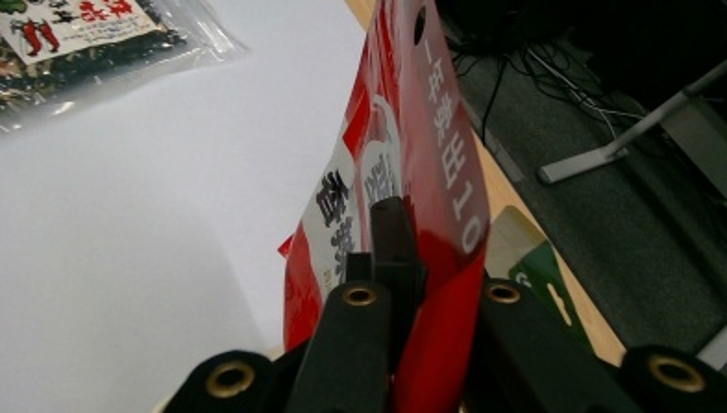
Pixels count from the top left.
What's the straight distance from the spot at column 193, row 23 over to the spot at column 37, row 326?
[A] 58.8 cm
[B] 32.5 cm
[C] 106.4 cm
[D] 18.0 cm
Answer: B
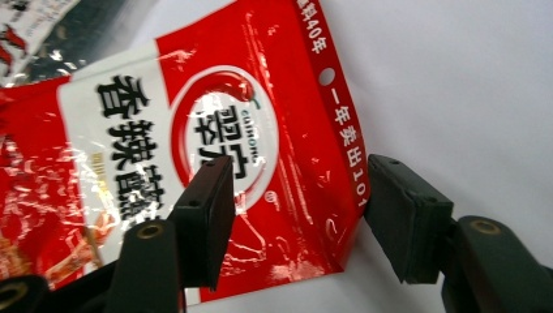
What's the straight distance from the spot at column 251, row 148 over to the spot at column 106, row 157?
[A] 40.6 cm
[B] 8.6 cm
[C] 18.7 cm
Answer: B
